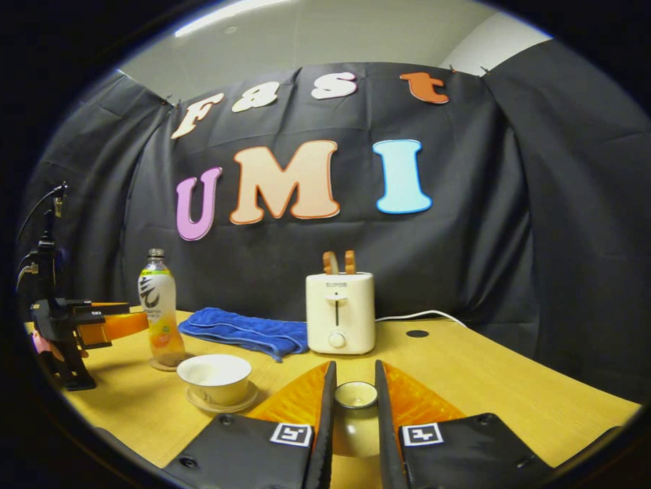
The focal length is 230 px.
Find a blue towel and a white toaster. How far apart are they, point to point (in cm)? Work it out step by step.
Blue towel: at (276, 338), depth: about 43.7 cm
White toaster: at (340, 292), depth: about 40.9 cm
Offset across the image: about 18.2 cm
Depth offset = 43.7 - 40.9 = 2.8 cm
Total distance = sqrt(offset across the image^2 + depth offset^2) = sqrt(18.2^2 + 2.8^2) = 18.4 cm
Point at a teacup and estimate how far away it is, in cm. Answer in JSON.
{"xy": [213, 373], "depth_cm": 21.4}
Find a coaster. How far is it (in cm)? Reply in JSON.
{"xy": [194, 399], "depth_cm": 17.6}
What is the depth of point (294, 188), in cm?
71.6
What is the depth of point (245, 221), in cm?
70.7
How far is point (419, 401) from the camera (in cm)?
8.9
